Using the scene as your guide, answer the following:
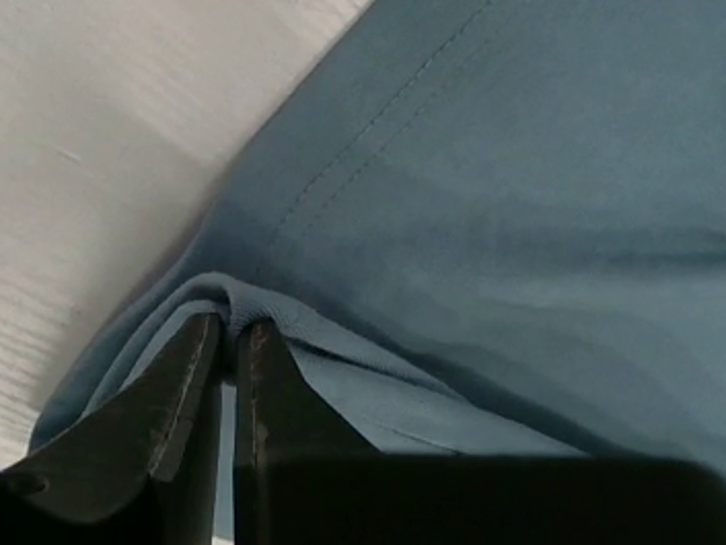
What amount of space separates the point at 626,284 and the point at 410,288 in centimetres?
6.0

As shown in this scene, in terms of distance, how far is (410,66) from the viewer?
0.17 m

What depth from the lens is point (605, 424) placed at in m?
0.25

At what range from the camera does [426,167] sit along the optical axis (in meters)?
0.18

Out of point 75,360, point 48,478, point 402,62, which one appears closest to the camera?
point 48,478

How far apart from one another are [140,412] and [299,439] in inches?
0.82

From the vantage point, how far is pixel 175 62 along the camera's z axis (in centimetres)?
15.4

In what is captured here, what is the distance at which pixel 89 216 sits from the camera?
168 millimetres

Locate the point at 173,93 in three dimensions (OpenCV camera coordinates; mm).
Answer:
(-38, -36, 157)

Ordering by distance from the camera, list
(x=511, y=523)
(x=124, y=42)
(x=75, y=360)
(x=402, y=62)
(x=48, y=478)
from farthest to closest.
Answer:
1. (x=75, y=360)
2. (x=402, y=62)
3. (x=124, y=42)
4. (x=48, y=478)
5. (x=511, y=523)

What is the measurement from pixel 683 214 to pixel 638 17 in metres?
0.06

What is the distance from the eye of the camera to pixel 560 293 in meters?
0.21

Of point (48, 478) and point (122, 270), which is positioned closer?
point (48, 478)

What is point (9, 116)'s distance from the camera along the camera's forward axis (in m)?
0.15

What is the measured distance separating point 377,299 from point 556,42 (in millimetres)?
71

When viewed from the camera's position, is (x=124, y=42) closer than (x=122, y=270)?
Yes

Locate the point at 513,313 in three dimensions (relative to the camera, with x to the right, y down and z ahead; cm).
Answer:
(3.8, 1.0, 21.6)

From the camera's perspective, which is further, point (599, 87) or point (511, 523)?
point (599, 87)

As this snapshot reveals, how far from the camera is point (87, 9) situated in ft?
0.47

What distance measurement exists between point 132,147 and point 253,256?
38 millimetres

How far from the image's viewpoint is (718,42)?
0.620ft

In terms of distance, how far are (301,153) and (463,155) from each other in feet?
0.13

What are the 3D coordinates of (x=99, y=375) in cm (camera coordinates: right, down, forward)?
(-6.3, 2.5, 18.6)
